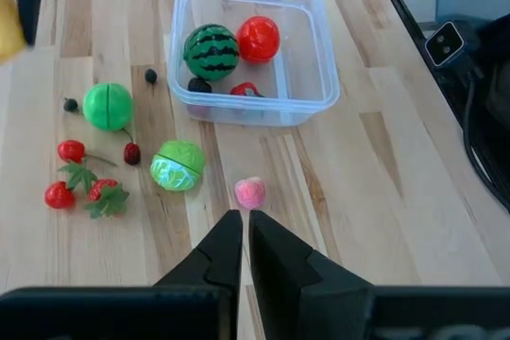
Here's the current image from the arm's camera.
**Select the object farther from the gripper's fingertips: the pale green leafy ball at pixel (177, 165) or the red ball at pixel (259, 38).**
red ball

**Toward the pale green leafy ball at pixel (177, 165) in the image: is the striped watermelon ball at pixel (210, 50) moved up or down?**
down

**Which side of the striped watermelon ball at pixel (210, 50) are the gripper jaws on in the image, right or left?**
right

